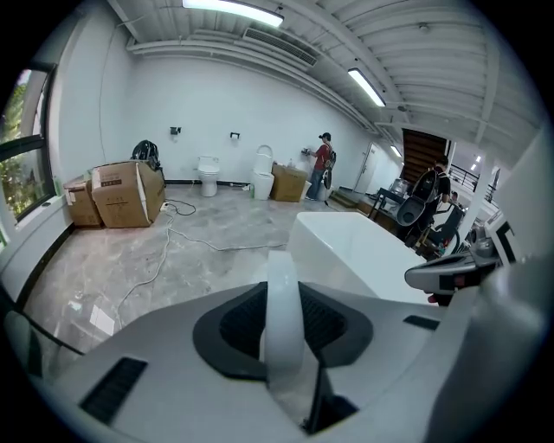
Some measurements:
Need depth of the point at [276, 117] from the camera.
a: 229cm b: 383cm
a
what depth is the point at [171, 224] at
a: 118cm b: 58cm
a
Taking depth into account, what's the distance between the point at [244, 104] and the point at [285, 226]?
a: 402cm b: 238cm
b
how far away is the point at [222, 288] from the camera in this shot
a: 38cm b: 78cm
b
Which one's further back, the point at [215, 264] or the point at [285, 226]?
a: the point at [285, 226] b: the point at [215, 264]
a
